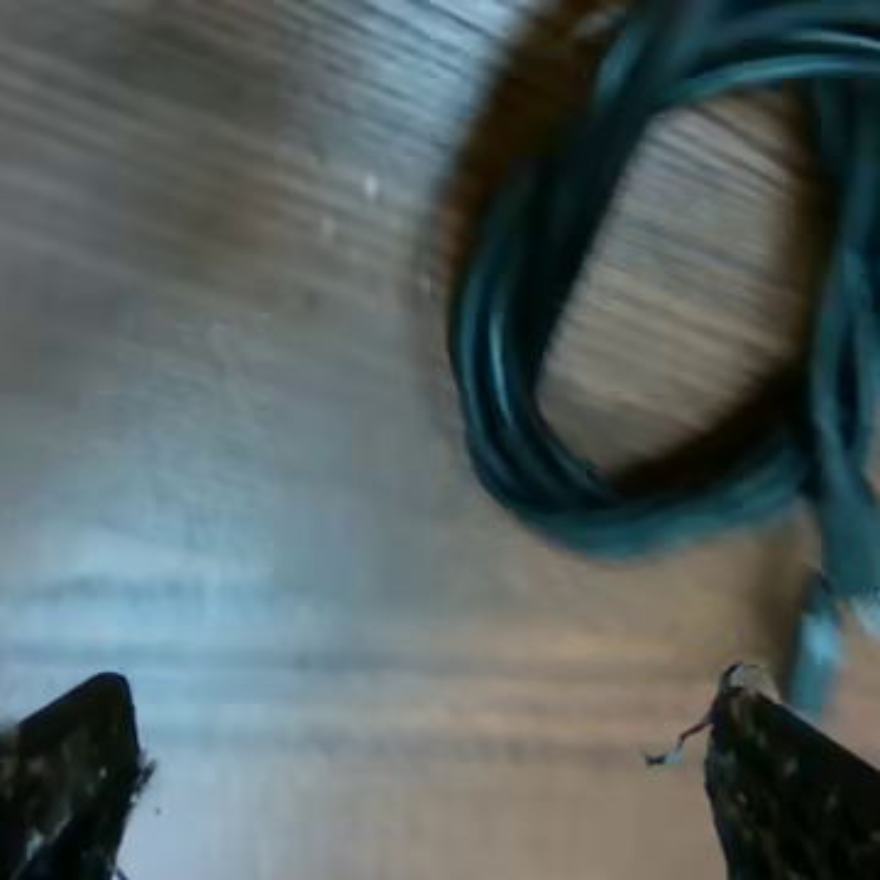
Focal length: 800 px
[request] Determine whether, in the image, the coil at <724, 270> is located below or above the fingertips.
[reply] above
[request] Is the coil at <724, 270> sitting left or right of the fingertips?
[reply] right
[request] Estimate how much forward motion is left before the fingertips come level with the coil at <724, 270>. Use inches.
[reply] around 3.4 in
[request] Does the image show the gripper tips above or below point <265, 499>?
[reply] below
